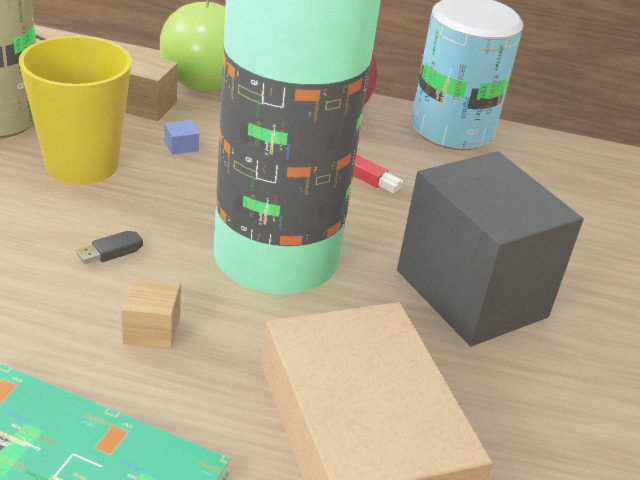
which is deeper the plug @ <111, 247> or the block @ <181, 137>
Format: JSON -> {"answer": "block"}
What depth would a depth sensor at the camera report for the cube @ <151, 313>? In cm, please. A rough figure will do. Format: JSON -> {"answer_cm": 53}
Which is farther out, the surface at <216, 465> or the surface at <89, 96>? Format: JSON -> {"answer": "surface at <89, 96>"}
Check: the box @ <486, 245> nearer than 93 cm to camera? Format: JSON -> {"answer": true}
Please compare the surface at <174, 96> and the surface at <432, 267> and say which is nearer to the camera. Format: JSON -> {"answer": "surface at <432, 267>"}
